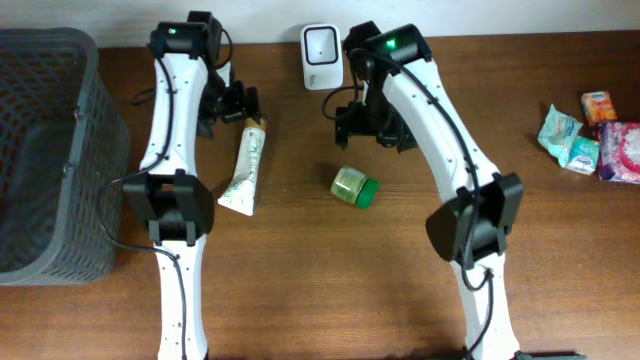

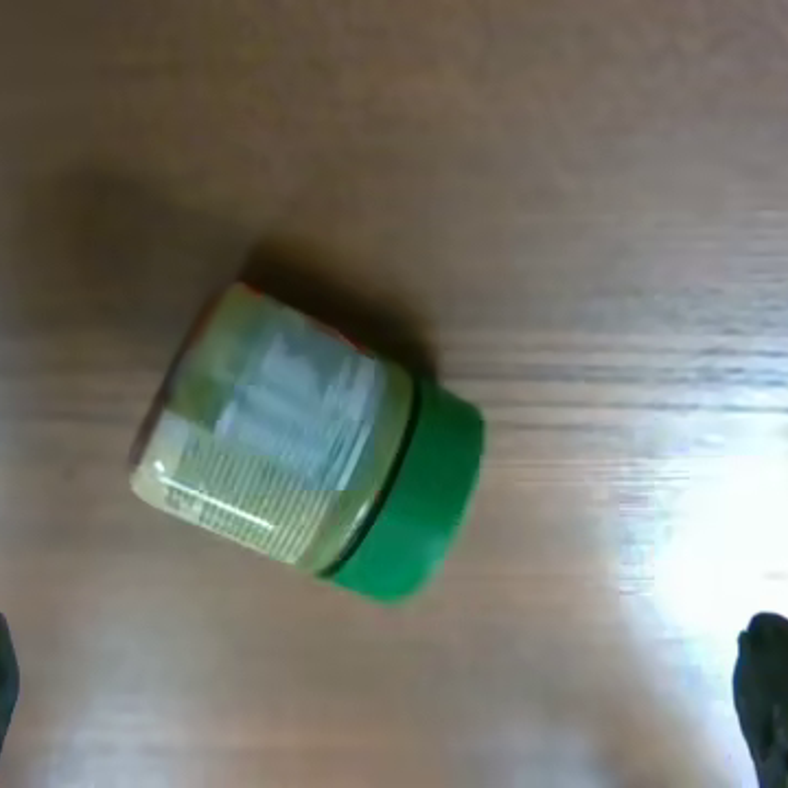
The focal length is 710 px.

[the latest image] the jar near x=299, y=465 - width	0.063 m
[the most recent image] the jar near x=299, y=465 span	0.090 m
